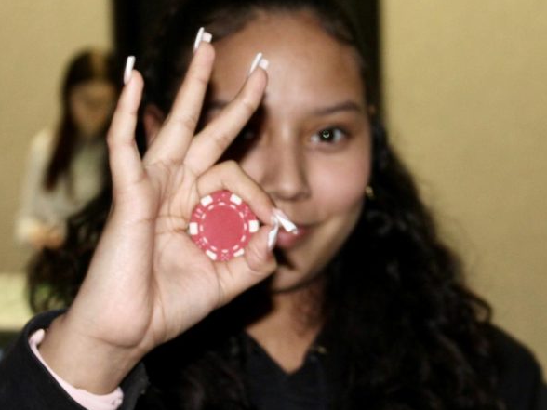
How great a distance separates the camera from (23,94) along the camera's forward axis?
515 centimetres

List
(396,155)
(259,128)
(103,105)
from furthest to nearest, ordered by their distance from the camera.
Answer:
(103,105) > (396,155) > (259,128)

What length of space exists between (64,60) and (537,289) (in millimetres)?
1860

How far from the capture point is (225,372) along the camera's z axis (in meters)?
1.34

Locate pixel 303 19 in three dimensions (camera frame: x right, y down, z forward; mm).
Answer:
(29, -179, 1361)

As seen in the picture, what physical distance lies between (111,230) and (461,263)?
2.07 ft

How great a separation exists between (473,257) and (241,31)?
3.42m

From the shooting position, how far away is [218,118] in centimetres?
111

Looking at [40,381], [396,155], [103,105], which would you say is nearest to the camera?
[40,381]

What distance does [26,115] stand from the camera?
5.15m

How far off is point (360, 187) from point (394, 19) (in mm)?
3452

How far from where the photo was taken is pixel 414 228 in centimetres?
152

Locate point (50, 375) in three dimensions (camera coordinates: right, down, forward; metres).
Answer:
(-0.16, 0.12, 1.01)

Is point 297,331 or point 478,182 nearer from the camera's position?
point 297,331

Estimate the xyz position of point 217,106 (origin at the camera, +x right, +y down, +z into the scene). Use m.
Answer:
(-0.05, -0.09, 1.28)

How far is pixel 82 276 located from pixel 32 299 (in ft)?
0.86

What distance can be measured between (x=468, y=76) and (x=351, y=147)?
3.40 metres

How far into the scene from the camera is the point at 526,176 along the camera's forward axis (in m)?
4.63

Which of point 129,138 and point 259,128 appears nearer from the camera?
point 129,138

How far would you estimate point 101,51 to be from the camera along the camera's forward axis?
4809mm

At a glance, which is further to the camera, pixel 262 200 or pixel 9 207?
pixel 9 207

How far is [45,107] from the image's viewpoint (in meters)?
5.12

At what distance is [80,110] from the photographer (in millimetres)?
4554
